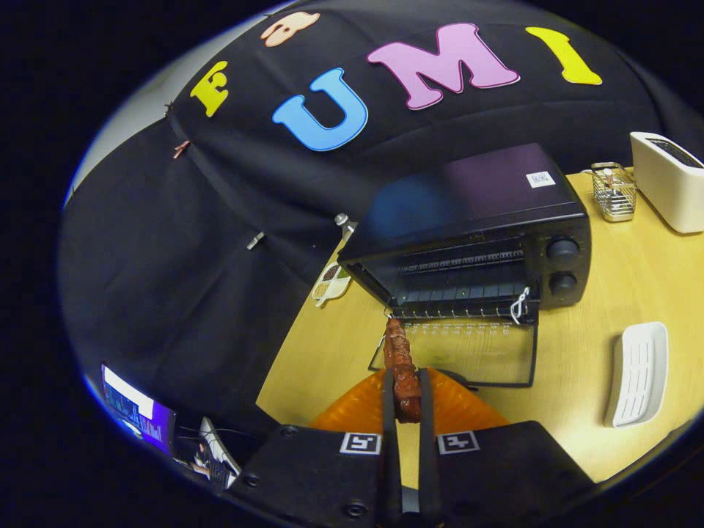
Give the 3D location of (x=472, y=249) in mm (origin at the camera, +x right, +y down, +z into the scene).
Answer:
(200, -29, 366)

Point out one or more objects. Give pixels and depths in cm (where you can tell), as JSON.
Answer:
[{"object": "white toaster", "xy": [669, 180]}, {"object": "white ridged dish", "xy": [638, 374]}, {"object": "black toaster oven", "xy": [485, 219], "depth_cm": 21.7}, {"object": "brown meat skewer", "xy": [399, 360]}, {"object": "orange plate", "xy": [455, 406], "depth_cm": 8.1}, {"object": "wire rack", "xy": [467, 294]}]

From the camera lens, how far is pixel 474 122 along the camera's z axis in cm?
50.6

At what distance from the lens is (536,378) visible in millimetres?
206

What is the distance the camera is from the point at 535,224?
0.573 feet

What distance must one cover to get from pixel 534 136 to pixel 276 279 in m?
1.23

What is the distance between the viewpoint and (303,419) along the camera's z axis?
0.43m

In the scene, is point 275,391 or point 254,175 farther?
point 254,175

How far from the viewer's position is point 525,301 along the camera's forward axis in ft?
0.84

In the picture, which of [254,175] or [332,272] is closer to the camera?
[332,272]

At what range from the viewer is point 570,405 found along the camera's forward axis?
0.468ft

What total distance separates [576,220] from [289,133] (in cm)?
90.8

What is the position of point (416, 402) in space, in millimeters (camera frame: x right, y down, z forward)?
(27, 77, 95)

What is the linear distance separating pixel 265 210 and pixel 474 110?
3.088 feet

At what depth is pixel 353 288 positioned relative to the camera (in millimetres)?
628

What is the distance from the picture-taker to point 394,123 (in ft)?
2.01

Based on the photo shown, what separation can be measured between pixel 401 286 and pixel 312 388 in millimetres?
338

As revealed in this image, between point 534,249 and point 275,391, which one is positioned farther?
point 275,391
